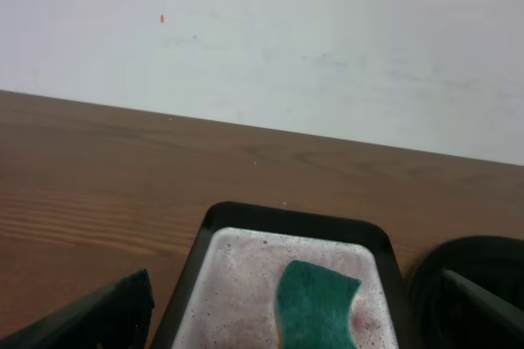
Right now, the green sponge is 6.9 in from the gripper tips.
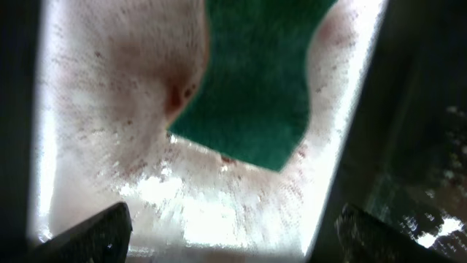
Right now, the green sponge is 1.9 in from the gripper tips.
